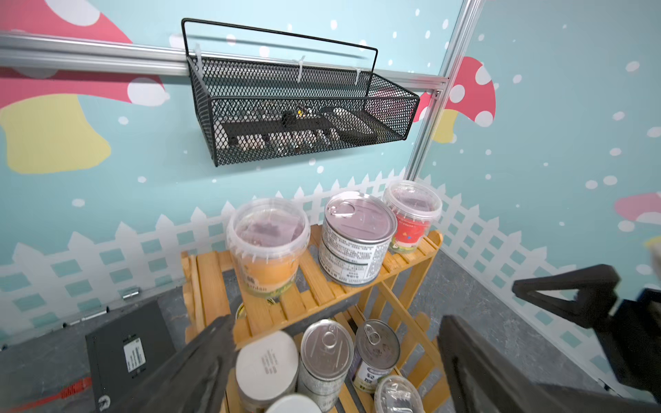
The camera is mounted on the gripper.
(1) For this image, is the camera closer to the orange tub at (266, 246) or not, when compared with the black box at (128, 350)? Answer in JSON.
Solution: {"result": true}
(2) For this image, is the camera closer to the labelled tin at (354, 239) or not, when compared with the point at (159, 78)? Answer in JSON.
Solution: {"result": true}
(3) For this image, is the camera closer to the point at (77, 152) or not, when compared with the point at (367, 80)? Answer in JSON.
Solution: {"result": true}
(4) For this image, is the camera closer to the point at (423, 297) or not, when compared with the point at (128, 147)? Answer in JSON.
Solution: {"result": false}
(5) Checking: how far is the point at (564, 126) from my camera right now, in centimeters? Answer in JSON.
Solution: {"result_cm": 51.8}
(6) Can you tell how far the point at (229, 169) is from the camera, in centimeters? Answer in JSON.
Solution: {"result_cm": 48.3}
